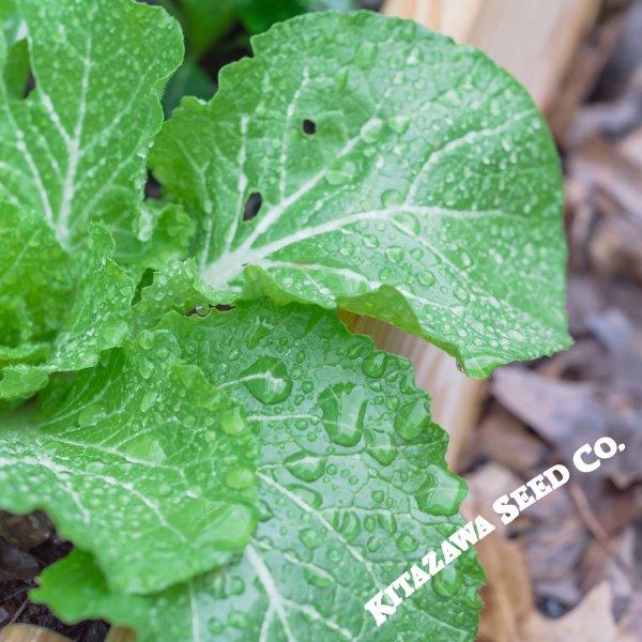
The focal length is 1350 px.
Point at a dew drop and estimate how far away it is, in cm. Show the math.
Location: (344, 413)
Opposite edges: (340, 383), (347, 445)
Apparent size = √((347 − 340)² + (445 − 383)²) = 62 px
Real size ≈ 1.9 cm
Depth = focal length × real size ÷ apparent size = 1350 × 1.9 ÷ 62 = 41.4 cm
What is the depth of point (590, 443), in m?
0.64
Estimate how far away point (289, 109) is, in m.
0.48
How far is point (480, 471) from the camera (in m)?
0.64
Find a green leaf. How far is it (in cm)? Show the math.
Location: (378, 185)
Opposite edges: (185, 102), (561, 269)
Apparent size = √((561 − 185)² + (269 − 102)²) = 411 px
Real size ≈ 14.5 cm
Depth = focal length × real size ÷ apparent size = 1350 × 14.5 ÷ 411 = 47.6 cm
